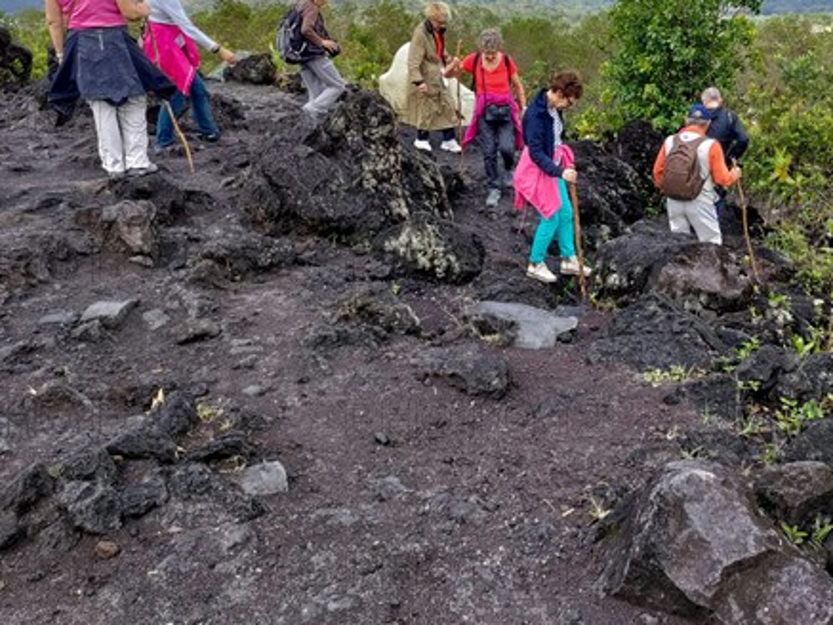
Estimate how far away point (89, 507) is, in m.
3.842
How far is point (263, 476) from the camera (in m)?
4.297
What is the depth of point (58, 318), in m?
5.926
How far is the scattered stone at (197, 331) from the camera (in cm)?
584.0
